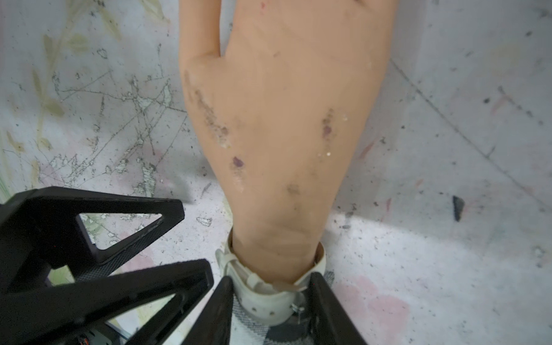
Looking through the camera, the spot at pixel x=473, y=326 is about 11.8 centimetres away.
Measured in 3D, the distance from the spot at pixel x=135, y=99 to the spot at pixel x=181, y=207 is 8.6 centimetres.
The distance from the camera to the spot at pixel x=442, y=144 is 9.9 centimetres.
